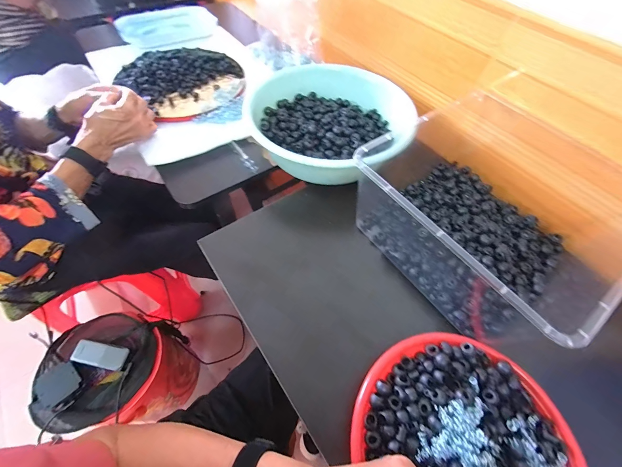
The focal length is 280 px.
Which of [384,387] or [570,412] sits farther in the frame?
[570,412]

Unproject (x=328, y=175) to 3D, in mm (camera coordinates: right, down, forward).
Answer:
(32, -103, 494)

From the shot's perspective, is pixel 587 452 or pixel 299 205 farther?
pixel 587 452

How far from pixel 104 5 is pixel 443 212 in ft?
4.00

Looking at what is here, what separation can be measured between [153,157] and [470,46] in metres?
0.58

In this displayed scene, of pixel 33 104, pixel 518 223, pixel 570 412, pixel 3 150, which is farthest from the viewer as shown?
pixel 33 104

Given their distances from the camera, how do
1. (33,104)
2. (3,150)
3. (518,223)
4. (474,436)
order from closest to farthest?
(474,436), (518,223), (3,150), (33,104)

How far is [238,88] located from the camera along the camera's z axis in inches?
26.03

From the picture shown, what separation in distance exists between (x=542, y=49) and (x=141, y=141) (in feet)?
2.20

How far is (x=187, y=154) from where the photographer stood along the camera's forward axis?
20.99 inches

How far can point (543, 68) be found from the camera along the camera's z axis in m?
0.40

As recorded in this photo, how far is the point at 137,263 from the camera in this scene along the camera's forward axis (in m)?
0.66

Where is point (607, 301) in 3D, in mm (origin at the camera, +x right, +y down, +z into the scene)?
(281, 64, 261)

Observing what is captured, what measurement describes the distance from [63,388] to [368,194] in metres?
0.77

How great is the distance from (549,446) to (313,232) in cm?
37.9

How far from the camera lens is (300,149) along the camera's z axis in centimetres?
49.8

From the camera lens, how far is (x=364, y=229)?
18.13 inches

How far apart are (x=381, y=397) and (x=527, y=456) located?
15.6cm

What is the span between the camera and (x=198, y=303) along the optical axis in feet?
3.59

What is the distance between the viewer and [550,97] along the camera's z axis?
414mm

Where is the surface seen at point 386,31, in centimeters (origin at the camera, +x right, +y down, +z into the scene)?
(17.4, -46.3, 63.5)

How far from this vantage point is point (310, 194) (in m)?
0.48

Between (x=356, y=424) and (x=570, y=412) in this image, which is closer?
(x=356, y=424)
